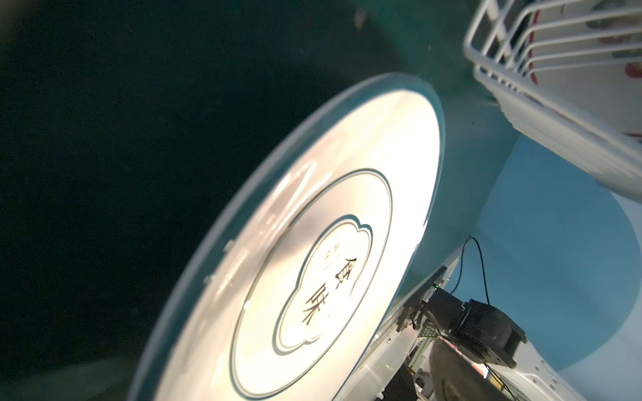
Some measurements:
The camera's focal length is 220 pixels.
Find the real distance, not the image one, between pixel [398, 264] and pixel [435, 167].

It's about 9.3cm.

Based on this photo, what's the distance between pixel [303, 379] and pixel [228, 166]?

Looks like 16.7cm.

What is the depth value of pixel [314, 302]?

Its depth is about 14.5cm.

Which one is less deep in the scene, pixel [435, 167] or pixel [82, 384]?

Pixel [82, 384] is closer to the camera.

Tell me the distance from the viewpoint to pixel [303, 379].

Around 17.4cm.

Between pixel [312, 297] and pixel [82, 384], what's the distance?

approx 10.1cm

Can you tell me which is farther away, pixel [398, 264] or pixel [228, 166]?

Pixel [398, 264] lies farther out.

